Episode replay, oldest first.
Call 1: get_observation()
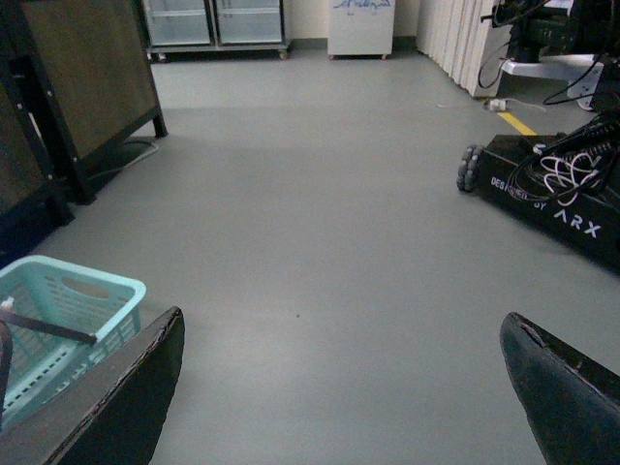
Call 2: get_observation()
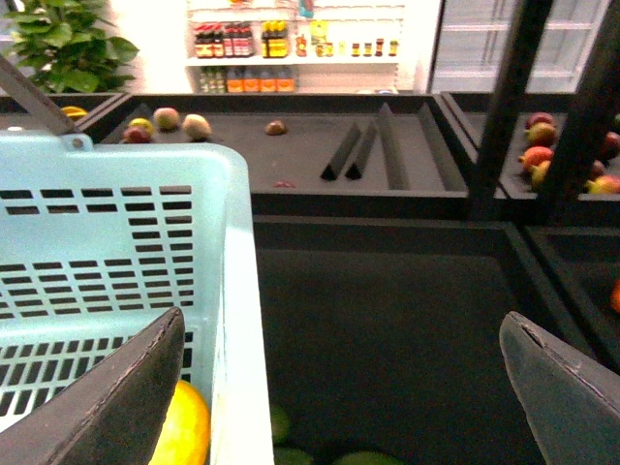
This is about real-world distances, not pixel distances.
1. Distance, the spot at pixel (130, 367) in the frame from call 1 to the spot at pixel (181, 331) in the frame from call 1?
23 millimetres.
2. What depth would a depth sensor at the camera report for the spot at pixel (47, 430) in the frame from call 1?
61 millimetres.
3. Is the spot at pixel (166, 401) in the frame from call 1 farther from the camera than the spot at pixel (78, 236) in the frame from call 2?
No.
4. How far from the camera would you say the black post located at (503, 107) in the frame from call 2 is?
690 millimetres.
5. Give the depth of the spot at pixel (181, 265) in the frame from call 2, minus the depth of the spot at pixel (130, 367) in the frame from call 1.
284 millimetres.
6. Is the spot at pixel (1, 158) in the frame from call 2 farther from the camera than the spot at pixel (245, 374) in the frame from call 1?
No.
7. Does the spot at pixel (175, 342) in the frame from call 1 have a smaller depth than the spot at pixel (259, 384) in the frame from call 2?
Yes.
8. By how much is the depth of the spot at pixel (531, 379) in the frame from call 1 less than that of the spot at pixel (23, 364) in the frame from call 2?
277 millimetres.
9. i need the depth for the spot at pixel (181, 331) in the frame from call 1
97 millimetres.
